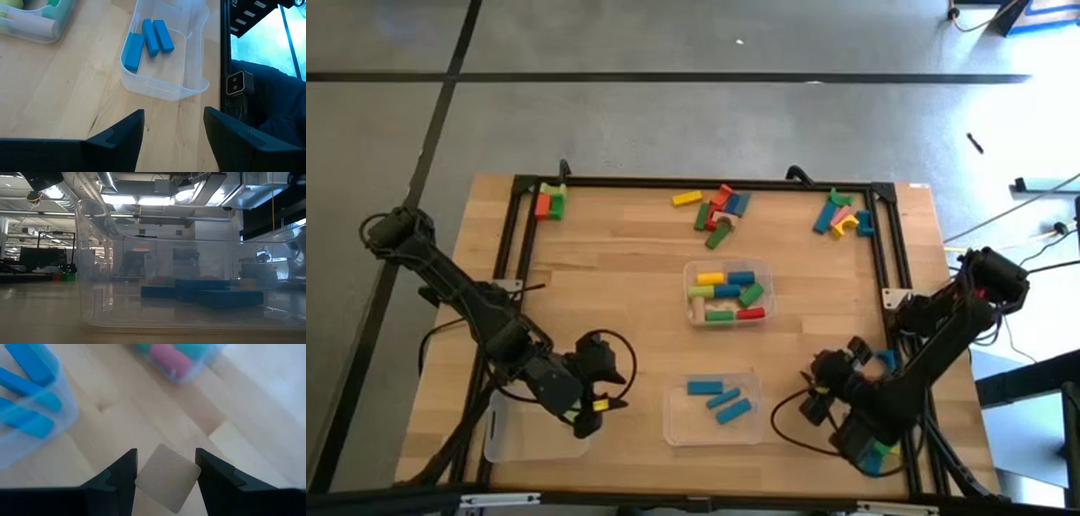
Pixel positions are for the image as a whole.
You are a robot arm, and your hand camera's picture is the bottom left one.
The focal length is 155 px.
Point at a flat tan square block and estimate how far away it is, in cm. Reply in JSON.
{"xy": [167, 478], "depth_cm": 9.0}
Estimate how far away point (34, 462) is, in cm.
17.6
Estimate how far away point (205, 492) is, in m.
0.086
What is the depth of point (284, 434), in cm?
23.0
